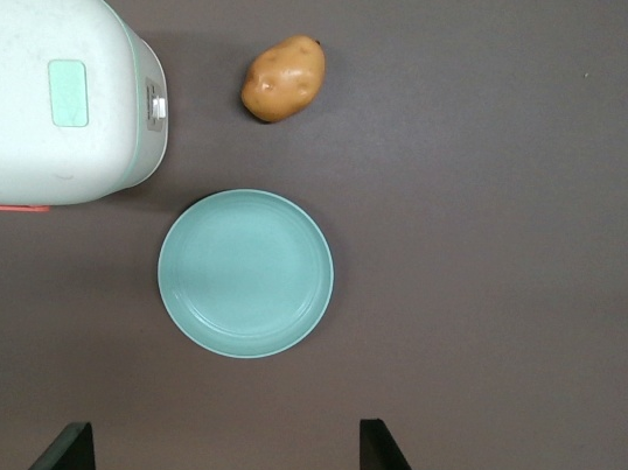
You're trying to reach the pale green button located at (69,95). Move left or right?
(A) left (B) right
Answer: (A)
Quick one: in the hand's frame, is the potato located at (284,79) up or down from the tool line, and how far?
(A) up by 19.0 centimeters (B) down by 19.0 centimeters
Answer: (A)
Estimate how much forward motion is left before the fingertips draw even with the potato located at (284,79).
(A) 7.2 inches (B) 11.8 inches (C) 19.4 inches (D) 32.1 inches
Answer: (B)
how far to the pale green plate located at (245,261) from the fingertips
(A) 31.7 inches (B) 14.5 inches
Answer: (B)
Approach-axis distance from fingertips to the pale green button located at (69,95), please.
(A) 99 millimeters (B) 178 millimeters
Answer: (B)
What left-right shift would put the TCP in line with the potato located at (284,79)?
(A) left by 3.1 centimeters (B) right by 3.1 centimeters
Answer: (B)
